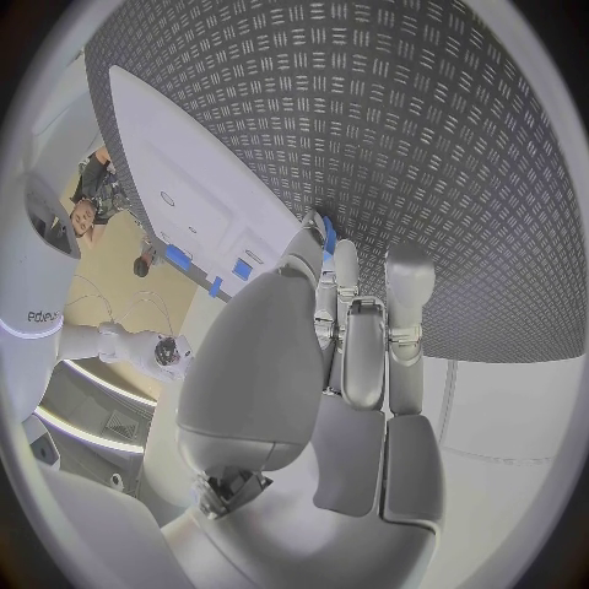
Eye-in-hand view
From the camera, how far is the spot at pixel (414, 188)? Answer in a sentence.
It's roughly 74 millimetres from the lens.

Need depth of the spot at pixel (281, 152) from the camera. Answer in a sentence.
The spot at pixel (281, 152) sits about 91 millimetres away.

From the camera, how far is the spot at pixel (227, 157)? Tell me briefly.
102 millimetres or so.

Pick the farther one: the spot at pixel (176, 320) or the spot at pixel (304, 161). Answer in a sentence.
I think the spot at pixel (176, 320).

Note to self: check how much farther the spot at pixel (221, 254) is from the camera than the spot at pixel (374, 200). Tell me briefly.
Looks like 151 millimetres.

